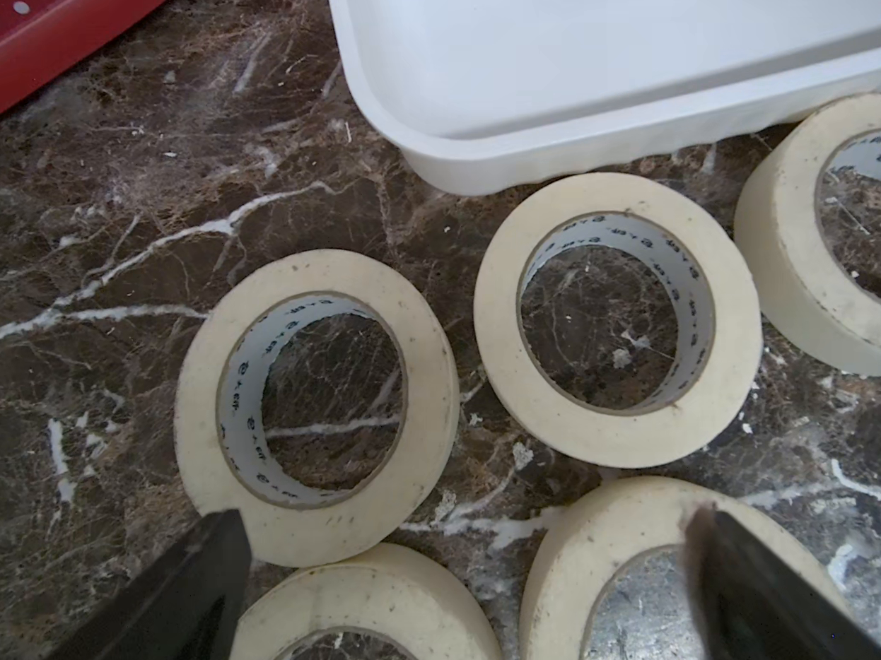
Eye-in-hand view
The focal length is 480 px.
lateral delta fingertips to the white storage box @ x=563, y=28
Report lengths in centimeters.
Right: 6 cm

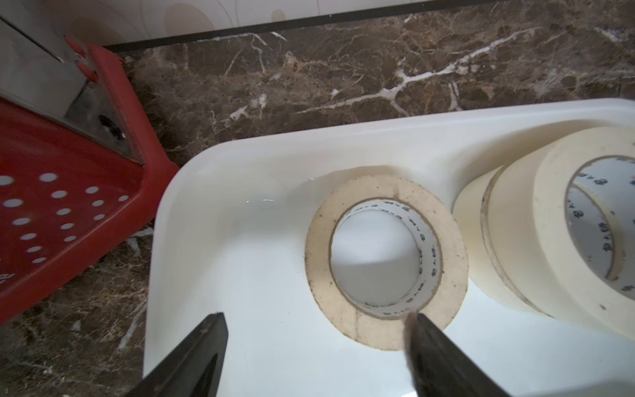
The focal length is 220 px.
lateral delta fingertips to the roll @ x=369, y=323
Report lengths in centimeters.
Right: 4 cm

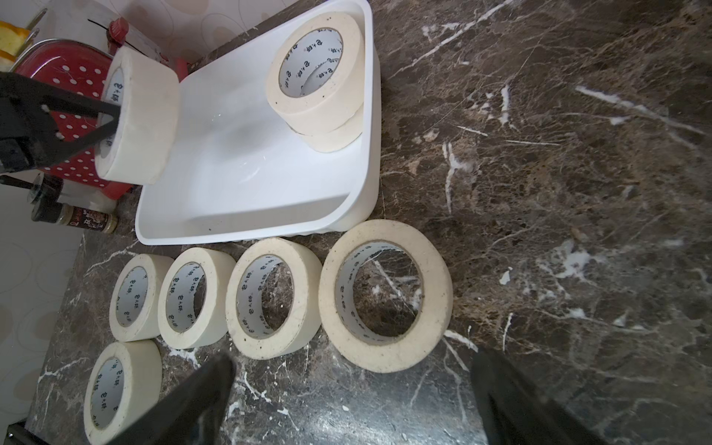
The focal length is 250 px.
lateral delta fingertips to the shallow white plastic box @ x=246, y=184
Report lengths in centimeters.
Left: 16 cm

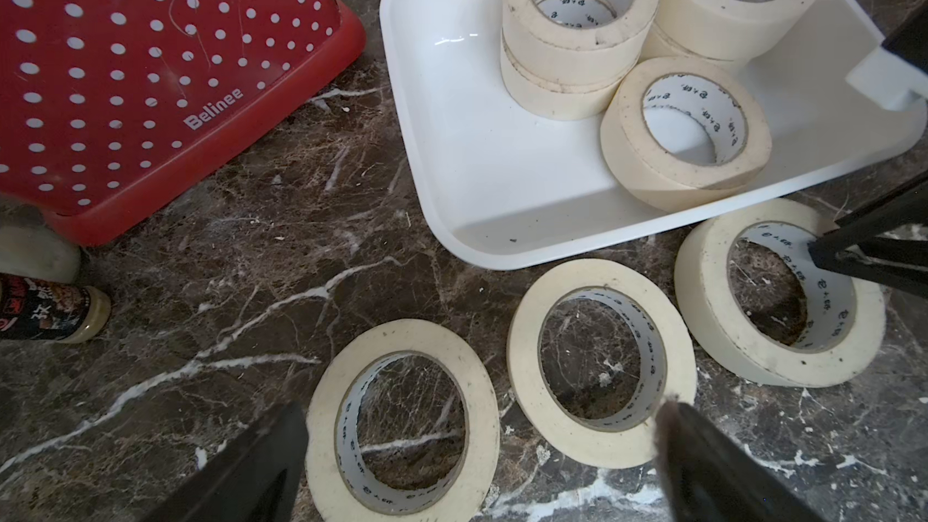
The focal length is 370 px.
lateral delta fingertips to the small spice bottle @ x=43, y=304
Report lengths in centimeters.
Left: 28 cm

